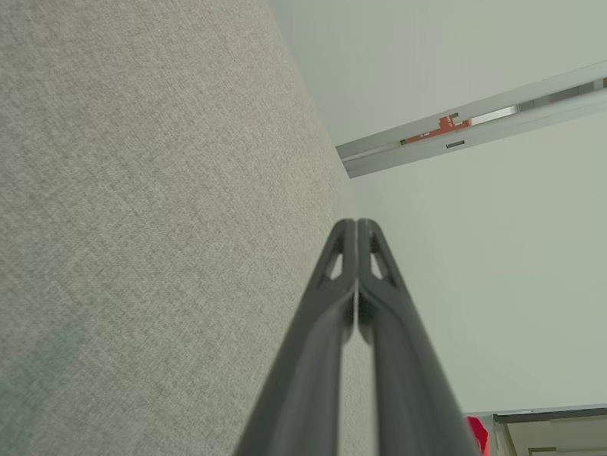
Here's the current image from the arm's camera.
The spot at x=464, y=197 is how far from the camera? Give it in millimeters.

749 millimeters.

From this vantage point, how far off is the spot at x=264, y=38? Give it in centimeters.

32.7 centimeters.

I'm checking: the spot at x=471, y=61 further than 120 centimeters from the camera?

No.

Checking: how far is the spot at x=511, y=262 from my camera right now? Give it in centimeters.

81.2 centimeters.

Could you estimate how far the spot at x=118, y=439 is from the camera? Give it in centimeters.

15.6 centimeters.

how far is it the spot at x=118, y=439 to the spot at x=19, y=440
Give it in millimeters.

35 millimeters.

